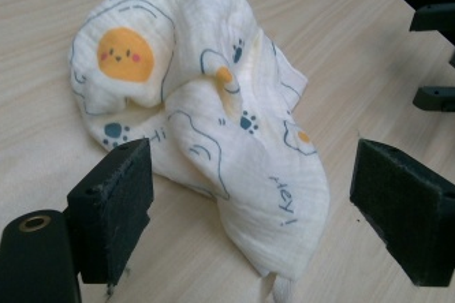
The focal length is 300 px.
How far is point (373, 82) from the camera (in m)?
0.28
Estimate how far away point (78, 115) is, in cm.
17.3
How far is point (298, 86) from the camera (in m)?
0.23
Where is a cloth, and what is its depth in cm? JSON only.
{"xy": [211, 119], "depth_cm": 14.6}
